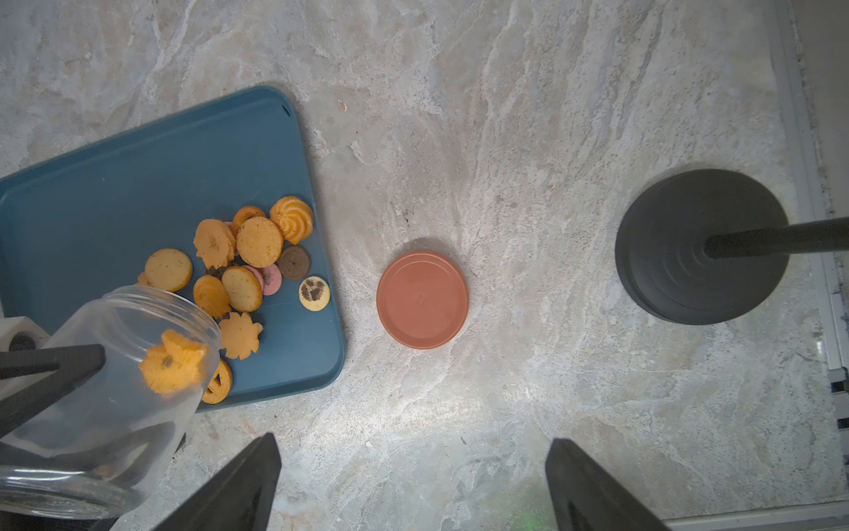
The blue tray seen at (x=119, y=200) doesn't move. Which direction in the frame, up or down, does the jar have to travel to reach it?
=> Up.
If the terracotta lid were slid to the blue tray seen at (x=119, y=200), which way would it move in the image, down or up?
=> Up.
which way to slide the jar so it lines up with the gripper, left or right in the photo?
=> Right.
Along the gripper's pointing axis, does a displacement of 7 cm bring the fingertips beyond the plane level with the jar? Write 1 for yes and 0 for no.
=> 1
Tell me whether the jar has to head closer to the camera or farther from the camera to reach the blue tray seen at (x=119, y=200).
=> Farther.
